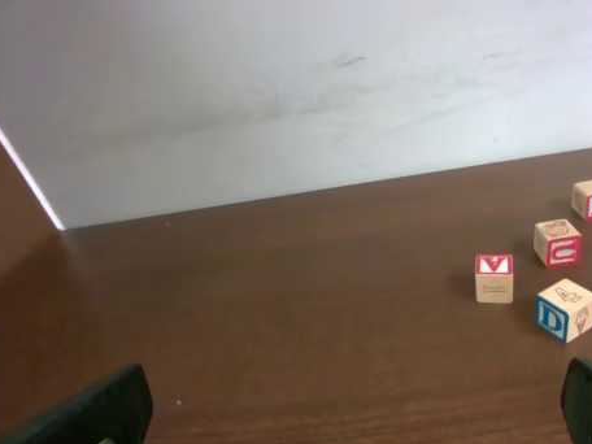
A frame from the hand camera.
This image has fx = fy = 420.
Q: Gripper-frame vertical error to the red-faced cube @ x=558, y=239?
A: 0.096 m down
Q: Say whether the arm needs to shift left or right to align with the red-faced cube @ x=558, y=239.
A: Right
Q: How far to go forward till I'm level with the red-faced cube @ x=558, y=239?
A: Roughly 0.264 m
